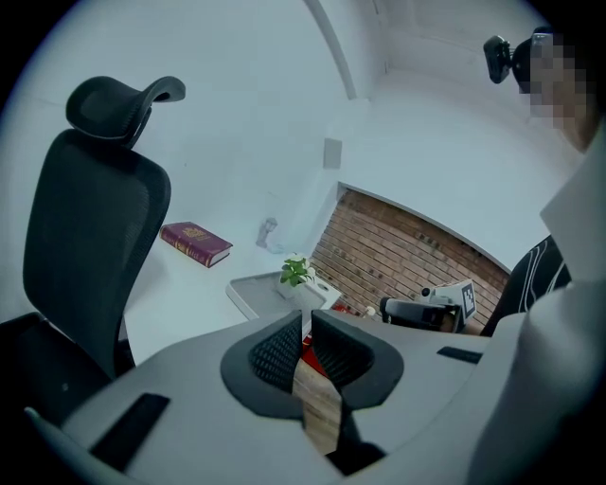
**Depth comparison between the spot at (397, 144) and the spot at (223, 256): which is farther? Reply in plain English.**
The spot at (397, 144) is more distant.

**Is it the spot at (391, 156) or the spot at (194, 314) that's farther from the camera? Reply in plain English.**
The spot at (391, 156), I'd say.

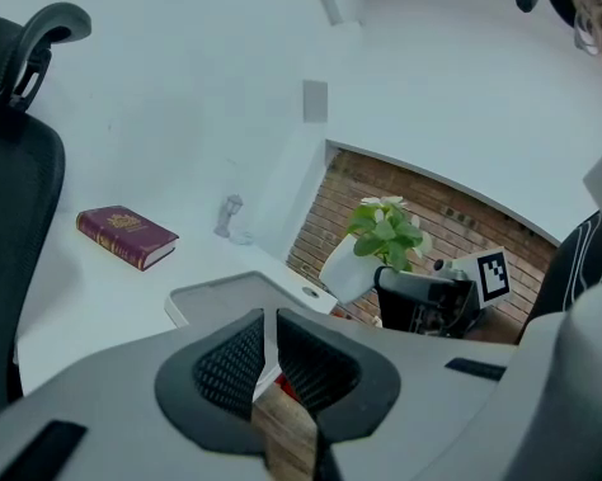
**Depth comparison between the spot at (215, 241) and the spot at (292, 244): which is farther? Reply in plain English.**
The spot at (292, 244) is more distant.

**Is it the spot at (381, 381) or the spot at (168, 270) that's farther from the camera? Reply in plain English.**
The spot at (168, 270), I'd say.

